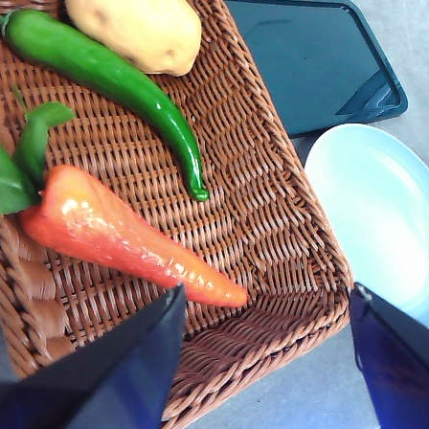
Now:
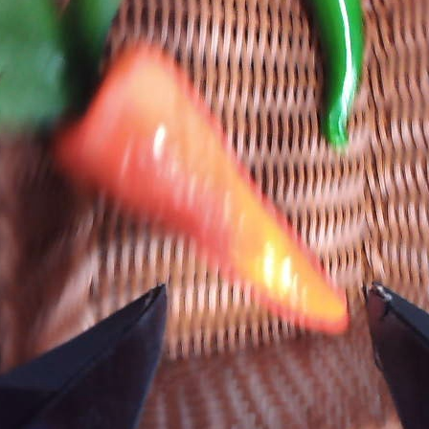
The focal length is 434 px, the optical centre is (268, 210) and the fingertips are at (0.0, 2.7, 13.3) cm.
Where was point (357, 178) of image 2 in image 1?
[226, 216]
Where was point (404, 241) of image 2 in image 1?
[270, 244]
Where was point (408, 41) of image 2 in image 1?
[222, 129]
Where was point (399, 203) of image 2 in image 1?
[257, 221]
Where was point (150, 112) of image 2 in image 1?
[85, 198]
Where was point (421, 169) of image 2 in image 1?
[260, 196]
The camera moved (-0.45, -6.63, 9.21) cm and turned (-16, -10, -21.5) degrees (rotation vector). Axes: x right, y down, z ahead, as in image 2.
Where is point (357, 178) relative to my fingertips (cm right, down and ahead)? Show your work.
In image 1: (226, 216)
Lens distortion: small
Corrected for the turn = (226, 216) rotated by (16, 10, 21.5) degrees = (325, 93)
Disparity in y = 93 − 178 = -85 px
Pixels from centre = 93 − 210 = -117 px
Depth = (focal length × move down − pixels from centre × move ahead) / disparity = (434 × (-6.63) − (-117) × 9.21) / (-85) = (-2877.42 − (-1077.57)) / (-85) = -1799.85 / (-85) = 21.2 cm
Right of the camera = (x − centre x) × depth / focal length = (357 − 268) × 21.2 / 434 = 4.3 cm
Down from the camera = (y − centre y) × depth / focal length = (178 − 210) × 21.2 / 434 = -1.6 cm
Offset = (right, down, depth) − fingertips = (4.3, -1.6, 21.2) − (0.0, 2.7, 13.3) = (4.3, -4.3, 7.9) cm
Between the fingers? no
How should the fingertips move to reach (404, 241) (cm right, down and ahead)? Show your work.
In image 1: (270, 244)
Lens distortion: small
Corrected for the turn = (270, 244) rotated by (16, 10, 21.5) degrees = (356, 137)
Disparity in y = 137 − 241 = -104 px
Pixels from centre = 137 − 210 = -73 px
Depth = (focal length × move down − pixels from centre × move ahead) / disparity = (434 × (-6.63) − (-73) × 9.21) / (-104) = (-2877.42 − (-672.33)) / (-104) = -2205.09 / (-104) = 21.2 cm
Right of the camera = (x − centre x) × depth / focal length = (404 − 268) × 21.2 / 434 = 6.6 cm
Down from the camera = (y − centre y) × depth / focal length = (241 − 210) × 21.2 / 434 = 1.5 cm
Offset = (right, down, depth) − fingertips = (6.6, 1.5, 21.2) − (0.0, 2.7, 13.3) = (6.6, -1.2, 7.9) cm
Between the fingers? no
